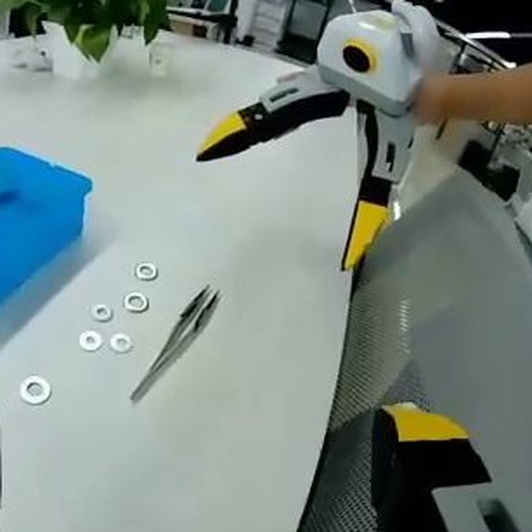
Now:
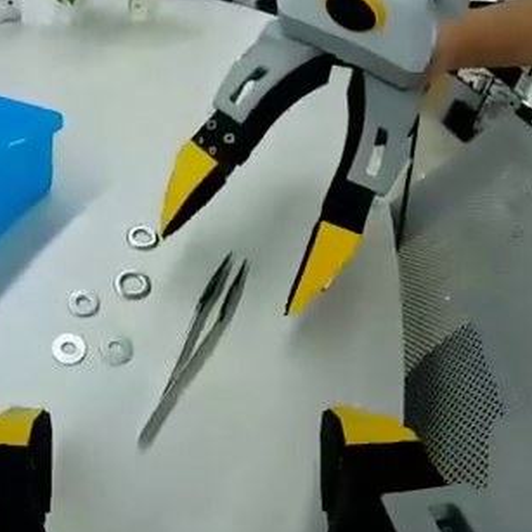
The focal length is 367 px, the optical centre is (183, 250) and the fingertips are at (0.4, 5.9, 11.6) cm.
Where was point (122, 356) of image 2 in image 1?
[126, 347]
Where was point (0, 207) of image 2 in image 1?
[46, 245]
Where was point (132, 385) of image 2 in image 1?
[130, 366]
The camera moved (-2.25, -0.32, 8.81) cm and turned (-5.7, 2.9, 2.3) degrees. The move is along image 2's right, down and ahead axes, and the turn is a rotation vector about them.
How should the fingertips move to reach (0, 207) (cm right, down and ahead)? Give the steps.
In image 1: (46, 245)
Lens distortion: too large to triangulate
Estimated depth ≈ 18.7 cm
Right of the camera ≈ -10.3 cm
Down from the camera ≈ -2.4 cm
From the fingertips = (right, down, depth) - fingertips = (-10.3, -2.4, 18.7) - (0.4, 5.9, 11.6) = (-10.7, -8.3, 7.1) cm
Is that point where the fingertips would close? no
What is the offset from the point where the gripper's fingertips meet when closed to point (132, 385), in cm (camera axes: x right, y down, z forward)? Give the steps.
In image 1: (130, 366)
Lens distortion: small
Corrected for the turn = (130, 366) rotated by (5.7, -2.9, -2.3) degrees = (116, 330)
Shift in y = 330 - 385 = -55 px
Pixels from centre = 330 - 250 = 80 px
Depth = (focal length * move down - pixels from centre * move ahead) / shift = (367 * (-0.32) - 80 * 8.81) / (-55) = (-117.44 - 704.8) / (-55) = -822.24 / (-55) = 14.9 cm
Right of the camera ≈ -2.2 cm
Down from the camera ≈ 5.8 cm
From the fingertips = (right, down, depth) - fingertips = (-2.2, 5.8, 14.9) - (0.4, 5.9, 11.6) = (-2.6, -0.1, 3.3) cm
Is that point where the fingertips would close? no
